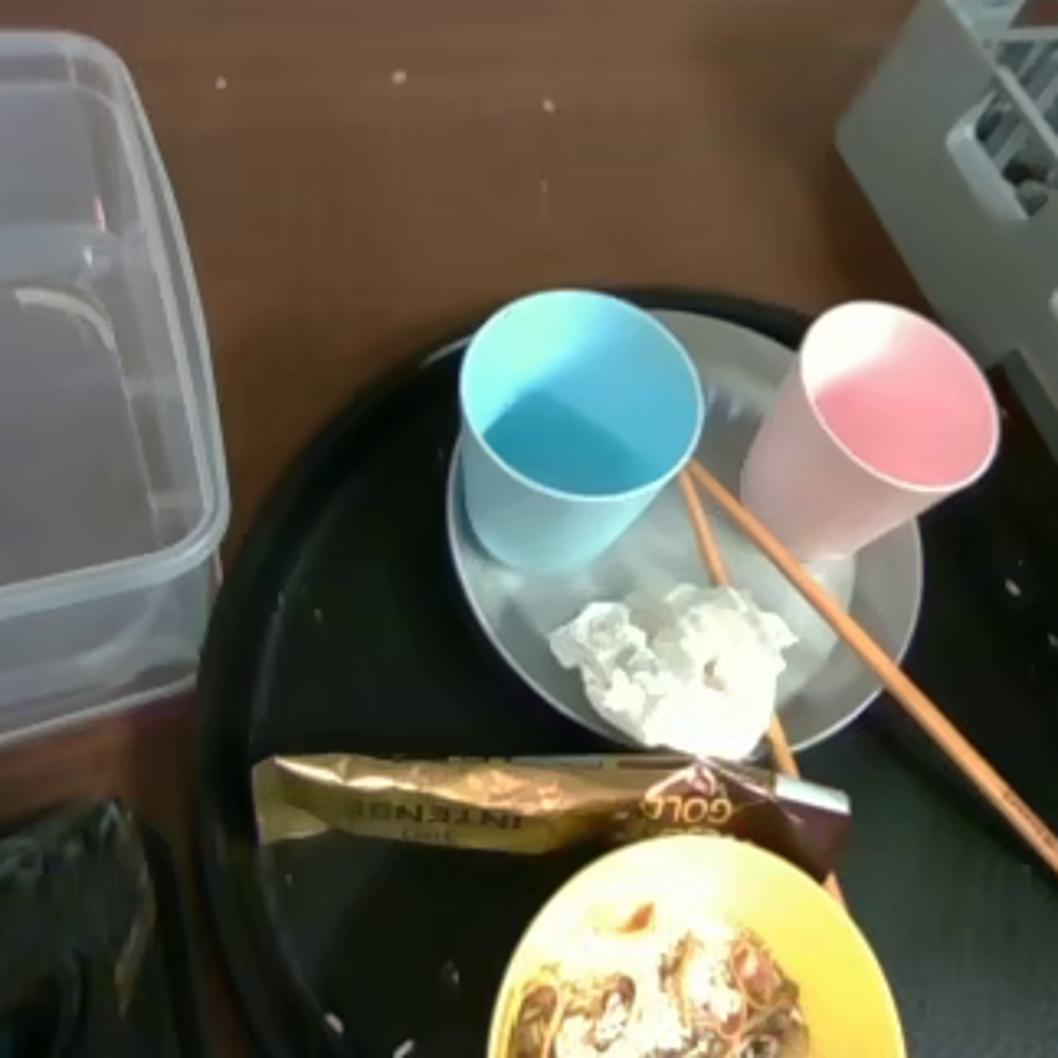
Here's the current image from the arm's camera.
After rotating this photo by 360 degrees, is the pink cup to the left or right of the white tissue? right
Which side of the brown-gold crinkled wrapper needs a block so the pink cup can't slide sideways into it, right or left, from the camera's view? right
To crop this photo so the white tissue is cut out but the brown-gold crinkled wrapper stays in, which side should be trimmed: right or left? right
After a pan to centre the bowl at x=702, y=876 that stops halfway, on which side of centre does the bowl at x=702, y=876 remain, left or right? right
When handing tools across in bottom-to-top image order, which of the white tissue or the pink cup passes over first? the white tissue
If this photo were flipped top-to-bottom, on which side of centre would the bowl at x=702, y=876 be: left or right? right
